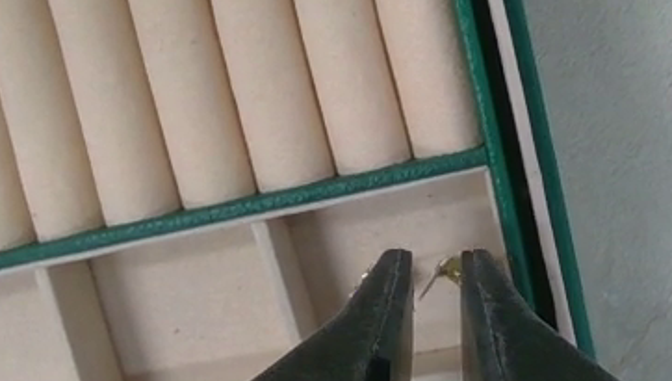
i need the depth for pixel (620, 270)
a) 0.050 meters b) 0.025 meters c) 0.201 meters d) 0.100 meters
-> c
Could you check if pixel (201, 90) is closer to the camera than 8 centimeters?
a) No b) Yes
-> a
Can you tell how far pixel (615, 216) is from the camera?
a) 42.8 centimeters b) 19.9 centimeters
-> b
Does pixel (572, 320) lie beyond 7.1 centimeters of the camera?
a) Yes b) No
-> a
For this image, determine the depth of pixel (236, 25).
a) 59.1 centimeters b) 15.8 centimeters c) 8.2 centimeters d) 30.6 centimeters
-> b
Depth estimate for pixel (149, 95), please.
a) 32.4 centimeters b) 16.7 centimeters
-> b
